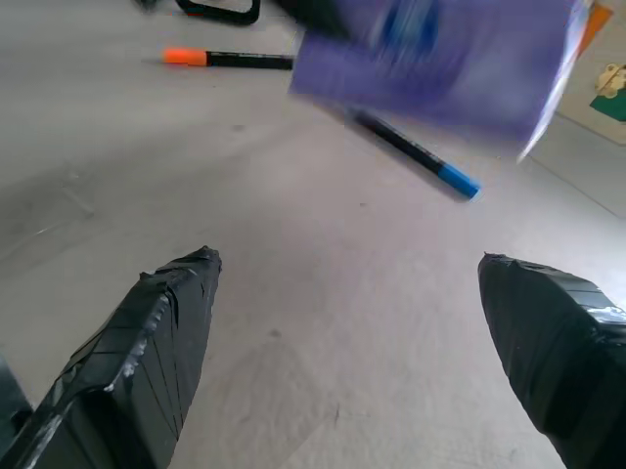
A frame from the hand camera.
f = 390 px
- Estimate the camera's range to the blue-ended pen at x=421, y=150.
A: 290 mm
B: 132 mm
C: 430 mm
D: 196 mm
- A
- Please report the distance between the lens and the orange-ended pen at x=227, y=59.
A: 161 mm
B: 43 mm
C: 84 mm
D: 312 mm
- D
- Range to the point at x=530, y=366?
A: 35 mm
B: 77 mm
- B
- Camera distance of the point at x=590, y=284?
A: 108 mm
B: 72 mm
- B
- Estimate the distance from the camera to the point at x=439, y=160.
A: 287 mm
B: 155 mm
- A
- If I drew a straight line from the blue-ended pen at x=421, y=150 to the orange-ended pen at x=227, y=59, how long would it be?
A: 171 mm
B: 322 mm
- A
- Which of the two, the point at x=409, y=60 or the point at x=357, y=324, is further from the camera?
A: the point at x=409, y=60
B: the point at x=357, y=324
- B
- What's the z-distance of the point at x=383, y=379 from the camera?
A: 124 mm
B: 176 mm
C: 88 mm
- B
